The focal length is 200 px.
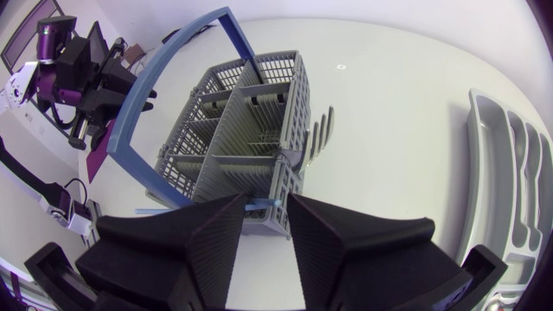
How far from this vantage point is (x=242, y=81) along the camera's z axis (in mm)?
248

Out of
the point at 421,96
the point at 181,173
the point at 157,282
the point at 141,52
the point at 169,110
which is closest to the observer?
the point at 157,282

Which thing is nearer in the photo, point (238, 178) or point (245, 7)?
point (238, 178)

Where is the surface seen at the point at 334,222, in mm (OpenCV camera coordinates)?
(20, 24, 55)

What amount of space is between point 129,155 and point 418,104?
1.289 ft

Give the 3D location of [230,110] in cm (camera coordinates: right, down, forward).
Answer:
(-4.4, -4.1, 22.2)

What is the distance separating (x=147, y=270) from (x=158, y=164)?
0.672 feet

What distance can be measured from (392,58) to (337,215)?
43.7cm

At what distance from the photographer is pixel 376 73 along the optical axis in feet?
1.089

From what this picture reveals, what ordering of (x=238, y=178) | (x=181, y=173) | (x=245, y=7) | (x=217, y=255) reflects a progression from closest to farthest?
(x=217, y=255) < (x=238, y=178) < (x=181, y=173) < (x=245, y=7)

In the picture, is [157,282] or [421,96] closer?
[157,282]

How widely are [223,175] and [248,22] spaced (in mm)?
761

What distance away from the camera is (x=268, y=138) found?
0.284m

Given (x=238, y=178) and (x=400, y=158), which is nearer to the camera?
(x=238, y=178)

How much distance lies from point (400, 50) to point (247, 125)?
1.334 feet

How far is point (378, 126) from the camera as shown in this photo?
0.888 ft

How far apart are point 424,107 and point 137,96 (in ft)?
1.270

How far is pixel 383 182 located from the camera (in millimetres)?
224

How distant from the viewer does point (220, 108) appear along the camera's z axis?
0.900 feet

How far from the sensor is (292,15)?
0.607 metres

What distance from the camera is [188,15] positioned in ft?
2.892

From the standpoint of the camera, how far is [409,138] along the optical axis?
0.241m

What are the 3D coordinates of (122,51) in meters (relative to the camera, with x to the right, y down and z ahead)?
(-0.222, -0.143, 0.210)
